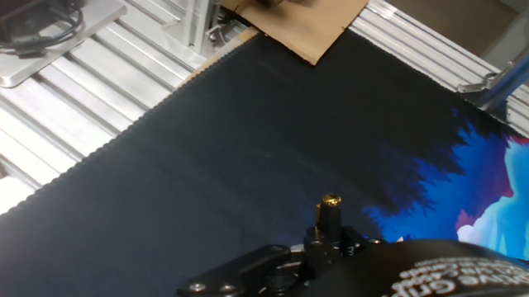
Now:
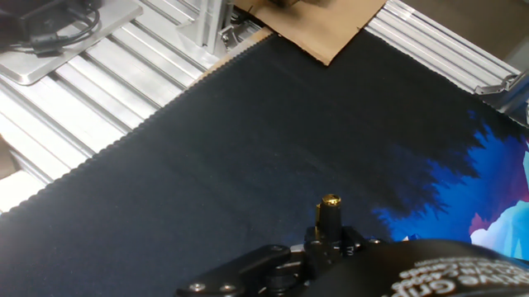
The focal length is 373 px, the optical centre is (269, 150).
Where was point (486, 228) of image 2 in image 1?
[471, 224]
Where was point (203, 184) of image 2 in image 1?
[196, 186]
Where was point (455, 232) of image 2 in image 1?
[442, 229]
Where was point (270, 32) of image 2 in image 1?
[257, 32]
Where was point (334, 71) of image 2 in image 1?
[321, 70]
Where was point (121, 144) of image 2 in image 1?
[111, 147]
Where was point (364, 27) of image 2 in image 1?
[348, 27]
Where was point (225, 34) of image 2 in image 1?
[212, 34]
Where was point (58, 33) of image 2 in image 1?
[40, 33]
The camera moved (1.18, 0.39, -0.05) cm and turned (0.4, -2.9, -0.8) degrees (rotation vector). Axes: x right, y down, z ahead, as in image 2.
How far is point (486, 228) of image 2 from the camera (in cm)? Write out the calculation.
Same point in image 1: (471, 224)
Lens distortion: small
With the camera's turn undone = (471, 224) rotated by (-0.4, 2.9, 0.8) degrees = (495, 232)
Disparity in x = 495 - 486 = 9 px, too small to triangulate
Depth ≈ 44.2 cm
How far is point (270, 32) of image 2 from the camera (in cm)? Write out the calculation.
Same point in image 1: (257, 32)
Lens distortion: small
With the camera's turn undone = (257, 32) rotated by (-0.4, 2.9, 0.8) degrees = (278, 35)
Disparity in x = 278 - 270 = 8 px, too small to triangulate
Depth ≈ 55.9 cm
